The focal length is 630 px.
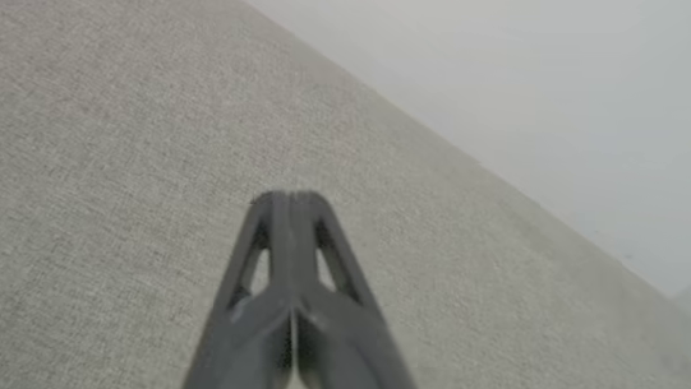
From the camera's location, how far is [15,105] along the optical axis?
0.243 meters

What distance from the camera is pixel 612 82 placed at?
70.3 cm

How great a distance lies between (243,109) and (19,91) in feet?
0.398

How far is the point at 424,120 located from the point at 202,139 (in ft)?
1.511

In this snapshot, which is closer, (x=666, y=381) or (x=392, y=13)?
(x=666, y=381)

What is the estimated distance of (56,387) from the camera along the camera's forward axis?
19.2 centimetres

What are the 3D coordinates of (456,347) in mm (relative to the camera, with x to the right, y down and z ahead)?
(53, 72, 319)

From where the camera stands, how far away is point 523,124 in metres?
0.737

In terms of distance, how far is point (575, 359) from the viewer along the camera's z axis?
0.386m

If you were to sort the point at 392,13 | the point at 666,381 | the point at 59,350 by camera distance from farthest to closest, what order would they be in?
1. the point at 392,13
2. the point at 666,381
3. the point at 59,350

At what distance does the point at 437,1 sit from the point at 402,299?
415mm

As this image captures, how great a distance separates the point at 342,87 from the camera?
17.64 inches

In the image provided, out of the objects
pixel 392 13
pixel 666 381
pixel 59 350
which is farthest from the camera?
pixel 392 13

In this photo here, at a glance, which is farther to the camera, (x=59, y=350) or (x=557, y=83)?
(x=557, y=83)

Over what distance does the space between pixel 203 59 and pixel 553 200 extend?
57.0cm

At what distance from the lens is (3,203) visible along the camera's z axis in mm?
213

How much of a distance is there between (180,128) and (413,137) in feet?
0.706

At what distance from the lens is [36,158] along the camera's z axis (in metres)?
0.234

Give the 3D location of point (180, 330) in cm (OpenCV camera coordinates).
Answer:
(-5.9, 4.8, 22.8)

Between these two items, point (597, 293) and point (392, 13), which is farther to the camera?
point (392, 13)

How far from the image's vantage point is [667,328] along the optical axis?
1.735 ft

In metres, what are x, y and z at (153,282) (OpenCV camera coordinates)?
(-0.070, 0.032, 0.233)

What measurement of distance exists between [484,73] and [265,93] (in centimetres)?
38.8
